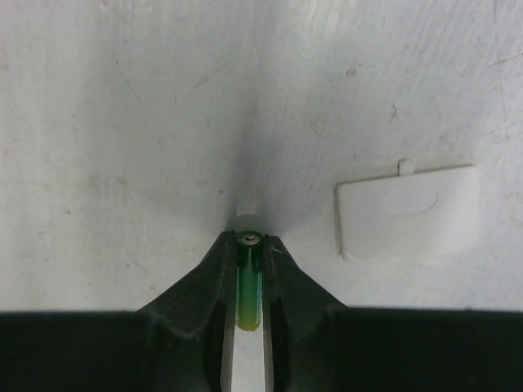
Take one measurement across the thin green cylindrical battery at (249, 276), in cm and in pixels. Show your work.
Real size: about 3.6 cm
Edges: (249, 231), (249, 330)
Size in pixels = 330 - 231 = 99 px
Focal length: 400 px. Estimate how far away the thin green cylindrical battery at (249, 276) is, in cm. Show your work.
Distance = focal length * real size / size in pixels = 400 * 3.6 / 99 = 14.5 cm
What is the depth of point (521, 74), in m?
0.12
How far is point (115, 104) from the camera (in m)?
0.13
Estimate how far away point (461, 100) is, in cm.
12.6
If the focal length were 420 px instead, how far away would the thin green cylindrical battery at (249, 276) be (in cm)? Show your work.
Distance = focal length * real size / size in pixels = 420 * 3.6 / 99 = 15.3 cm
